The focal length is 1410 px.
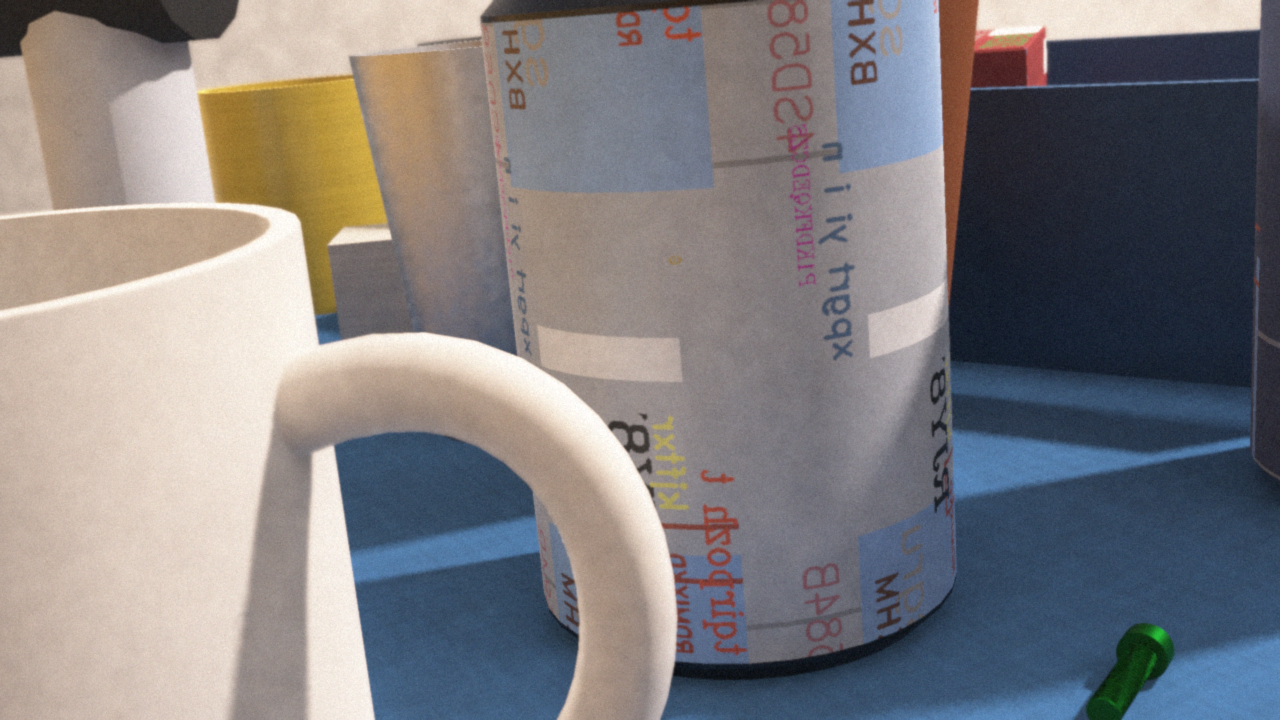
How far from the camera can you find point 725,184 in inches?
7.90

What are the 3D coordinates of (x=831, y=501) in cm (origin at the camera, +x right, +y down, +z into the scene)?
(2.9, 2.2, 21.5)

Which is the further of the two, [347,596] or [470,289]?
[470,289]

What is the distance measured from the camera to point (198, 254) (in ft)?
0.575

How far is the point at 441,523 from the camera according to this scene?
0.306 meters

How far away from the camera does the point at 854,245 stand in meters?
0.208

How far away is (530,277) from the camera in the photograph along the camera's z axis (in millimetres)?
223

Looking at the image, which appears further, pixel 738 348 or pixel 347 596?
pixel 738 348

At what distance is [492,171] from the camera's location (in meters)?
0.332

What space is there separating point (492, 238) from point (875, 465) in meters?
0.147

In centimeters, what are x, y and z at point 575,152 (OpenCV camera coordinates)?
(-0.9, -3.1, 20.7)

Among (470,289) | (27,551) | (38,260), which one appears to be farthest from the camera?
(470,289)

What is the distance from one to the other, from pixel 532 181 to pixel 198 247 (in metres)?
0.057

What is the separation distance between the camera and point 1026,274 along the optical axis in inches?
14.79

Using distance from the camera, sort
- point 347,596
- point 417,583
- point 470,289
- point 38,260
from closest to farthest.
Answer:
point 347,596, point 38,260, point 417,583, point 470,289

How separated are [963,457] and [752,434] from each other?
0.398ft

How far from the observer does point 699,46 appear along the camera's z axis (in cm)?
19.6

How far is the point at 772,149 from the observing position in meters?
0.200

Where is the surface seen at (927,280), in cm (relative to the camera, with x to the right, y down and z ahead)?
(4.5, -1.2, 22.0)

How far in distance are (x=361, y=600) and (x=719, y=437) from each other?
9.4 cm

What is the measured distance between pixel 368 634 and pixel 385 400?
0.421 feet

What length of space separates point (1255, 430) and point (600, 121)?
15.8 cm

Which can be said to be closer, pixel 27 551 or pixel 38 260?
pixel 27 551
